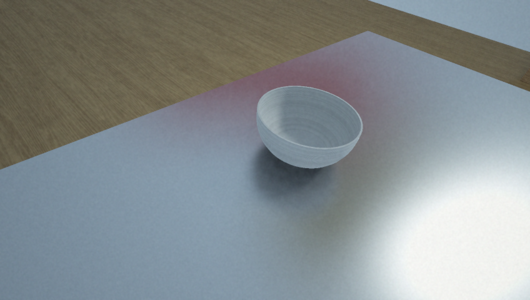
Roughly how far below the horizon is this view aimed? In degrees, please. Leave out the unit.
42
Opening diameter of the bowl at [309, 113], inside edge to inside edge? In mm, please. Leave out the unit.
116
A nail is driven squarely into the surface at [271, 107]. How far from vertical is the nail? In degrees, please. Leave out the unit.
73
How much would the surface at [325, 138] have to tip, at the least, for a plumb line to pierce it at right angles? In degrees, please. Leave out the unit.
40
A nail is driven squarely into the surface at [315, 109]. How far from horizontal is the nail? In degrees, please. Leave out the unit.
22
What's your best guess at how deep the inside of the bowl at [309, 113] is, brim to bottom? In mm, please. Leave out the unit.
52
